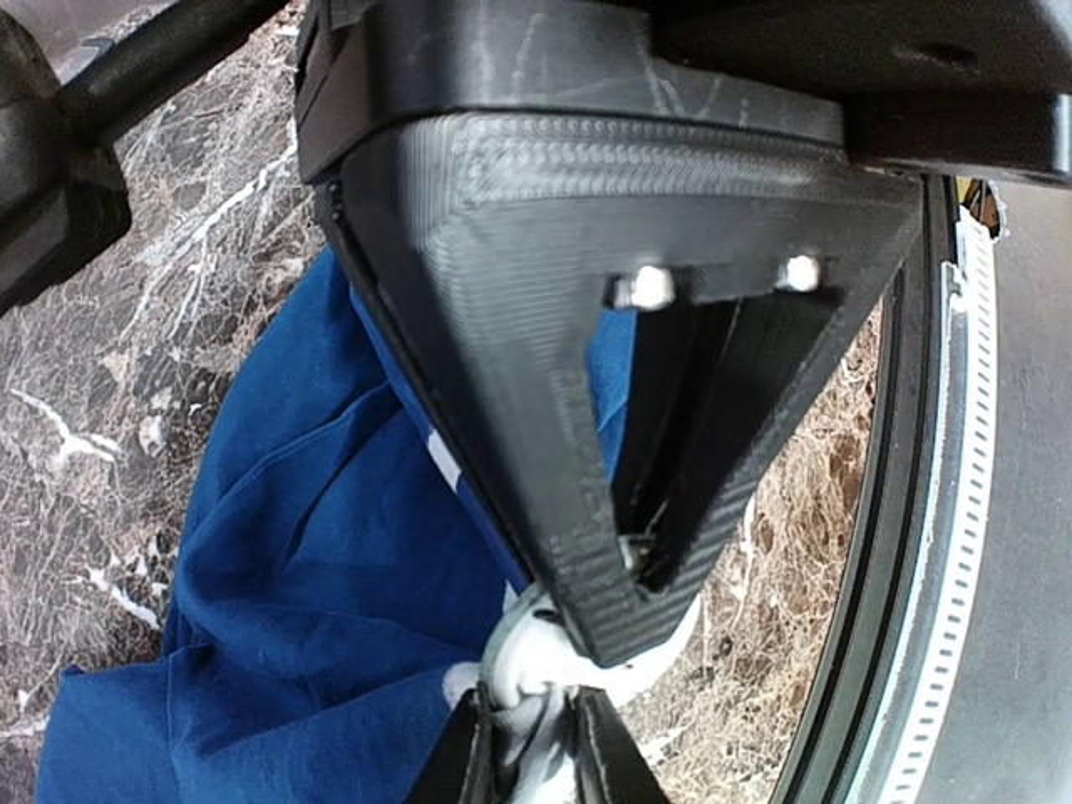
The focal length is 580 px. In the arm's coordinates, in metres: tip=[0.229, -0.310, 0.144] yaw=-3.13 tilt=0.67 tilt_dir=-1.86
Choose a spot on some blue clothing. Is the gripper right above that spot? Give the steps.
Blue clothing: pixel (340, 578)
Where the gripper would land: (474, 632)
Gap right in the picture ≈ -0.044 m
Gap up in the picture ≈ 0.016 m
Picture right, in the arm's axes = (cos(yaw), sin(yaw)) = (cos(-3.13), sin(-3.13)) = (-1.000, -0.012)
Picture up, in the arm's axes = (-sin(yaw), cos(yaw)) = (0.012, -1.000)
Move = gap right × picture right + gap up × picture up = -0.044 × (-1.000, -0.012) + 0.016 × (0.012, -1.000) = (0.044, -0.015) m
Goal = tip + move = (0.229, -0.310) + (0.044, -0.015) = (0.273, -0.325) m
Distance to move = √(0.044² + (-0.015)²) = 0.046 m
Lined up (within 0.02 m)? 0.046 ≥ 0.02, so no
